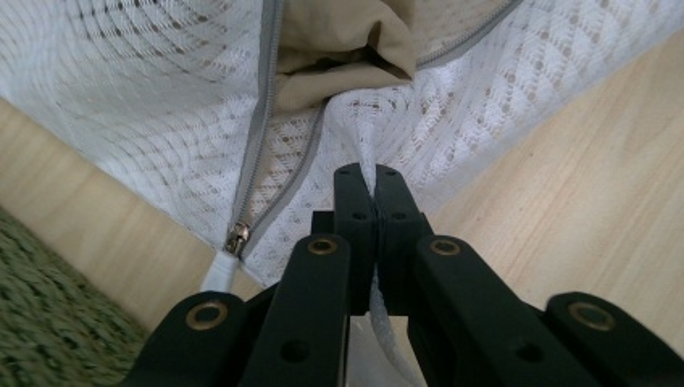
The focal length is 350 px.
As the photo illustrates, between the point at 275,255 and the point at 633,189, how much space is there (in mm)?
147

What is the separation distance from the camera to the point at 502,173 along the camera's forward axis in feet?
0.476

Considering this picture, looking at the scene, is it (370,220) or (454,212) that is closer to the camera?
(370,220)

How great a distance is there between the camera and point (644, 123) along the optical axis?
14.5 centimetres

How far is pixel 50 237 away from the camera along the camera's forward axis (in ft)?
0.505

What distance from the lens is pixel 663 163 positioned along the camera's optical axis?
0.142 metres

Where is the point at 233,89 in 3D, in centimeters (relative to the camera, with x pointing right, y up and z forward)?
(-4.1, 3.9, 13.1)

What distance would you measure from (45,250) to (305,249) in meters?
0.139

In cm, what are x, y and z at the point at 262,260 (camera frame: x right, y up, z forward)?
(-3.2, -2.6, 13.8)

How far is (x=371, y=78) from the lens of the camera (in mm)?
136

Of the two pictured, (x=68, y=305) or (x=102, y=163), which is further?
(x=102, y=163)

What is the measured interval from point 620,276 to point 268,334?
0.484ft

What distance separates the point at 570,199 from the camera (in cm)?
14.2

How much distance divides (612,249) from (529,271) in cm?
3.4

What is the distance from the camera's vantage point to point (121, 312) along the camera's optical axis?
14.4cm

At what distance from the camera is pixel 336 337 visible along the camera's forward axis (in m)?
0.053

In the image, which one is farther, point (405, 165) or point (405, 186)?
point (405, 165)

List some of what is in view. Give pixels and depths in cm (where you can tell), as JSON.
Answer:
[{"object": "beige cloth", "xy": [347, 41]}, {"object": "mesh", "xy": [367, 141]}, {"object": "grey zipper", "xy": [262, 153], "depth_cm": 14.2}]
